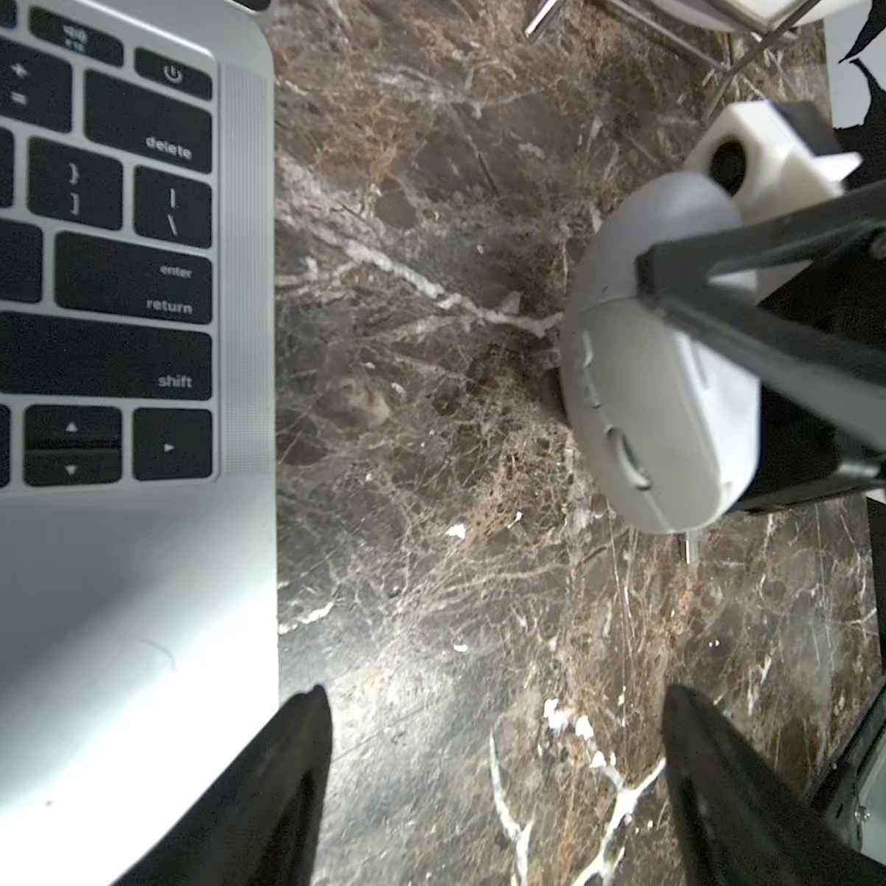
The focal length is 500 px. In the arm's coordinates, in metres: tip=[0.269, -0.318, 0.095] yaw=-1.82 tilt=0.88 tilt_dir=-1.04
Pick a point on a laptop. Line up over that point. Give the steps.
Laptop: at (37, 376)
Where the gripper would land: (328, 623)
Gap right in the image ≈ -0.072 m
Gap up in the image ≈ 0.062 m
Image right, in the arm's axes = (cos(yaw), sin(yaw)) = (cos(-1.82), sin(-1.82)) = (-0.247, -0.969)
Image up, in the arm's axes = (-sin(yaw), cos(yaw)) = (0.969, -0.247)
Move = gap right * image right + gap up * image up = -0.072 * (-0.247, -0.969) + 0.062 * (0.969, -0.247) = (0.078, 0.054) m
New position = tip + move = (0.269, -0.318) + (0.078, 0.054) = (0.347, -0.264) m
Distance to move = sqrt(0.078^2 + 0.054^2) = 0.095 m
Already lined up (within 0.02 m)? 0.095 >= 0.02, so no
